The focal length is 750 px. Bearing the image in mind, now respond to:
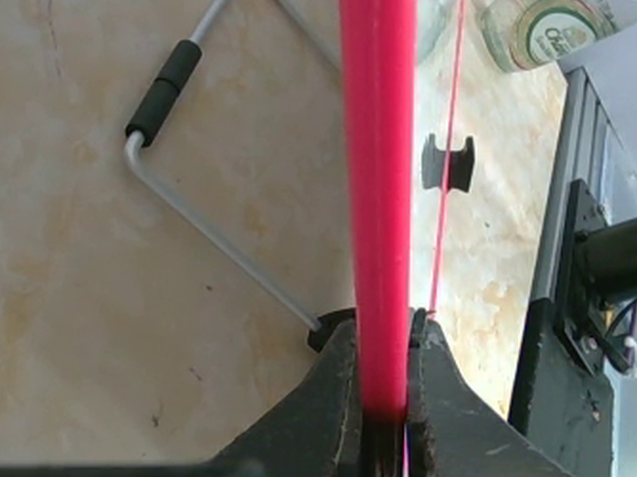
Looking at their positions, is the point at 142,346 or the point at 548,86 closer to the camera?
the point at 142,346

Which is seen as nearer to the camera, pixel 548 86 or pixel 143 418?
pixel 143 418

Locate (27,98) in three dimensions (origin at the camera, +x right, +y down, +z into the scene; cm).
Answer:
(-8.9, -4.3, 23.7)

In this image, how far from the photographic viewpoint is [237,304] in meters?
0.283

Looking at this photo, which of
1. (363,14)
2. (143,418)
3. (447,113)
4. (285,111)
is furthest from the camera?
(447,113)

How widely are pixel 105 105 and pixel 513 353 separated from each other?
0.313m

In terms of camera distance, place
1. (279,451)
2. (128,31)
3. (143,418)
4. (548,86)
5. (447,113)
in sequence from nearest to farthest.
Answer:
(279,451)
(143,418)
(128,31)
(447,113)
(548,86)

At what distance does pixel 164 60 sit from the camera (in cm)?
29.0

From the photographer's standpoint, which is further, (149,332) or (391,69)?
(149,332)

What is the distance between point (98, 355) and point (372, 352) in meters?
0.157

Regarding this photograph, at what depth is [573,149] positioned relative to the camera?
698mm

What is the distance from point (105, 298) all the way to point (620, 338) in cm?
48.4

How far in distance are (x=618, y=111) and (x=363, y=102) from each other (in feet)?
2.791

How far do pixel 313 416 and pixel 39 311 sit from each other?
0.146 meters

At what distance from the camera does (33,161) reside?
0.232 metres

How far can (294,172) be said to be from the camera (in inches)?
13.25

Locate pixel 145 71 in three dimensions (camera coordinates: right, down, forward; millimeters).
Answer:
(-63, -62, 281)

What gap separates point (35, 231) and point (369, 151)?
0.180m

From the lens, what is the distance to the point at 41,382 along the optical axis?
21.3cm

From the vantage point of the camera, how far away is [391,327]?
8.8 centimetres

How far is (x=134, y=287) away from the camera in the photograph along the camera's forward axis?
0.815 ft

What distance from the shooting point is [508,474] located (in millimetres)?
74

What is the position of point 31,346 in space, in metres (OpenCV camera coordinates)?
(-0.080, 0.030, 0.214)
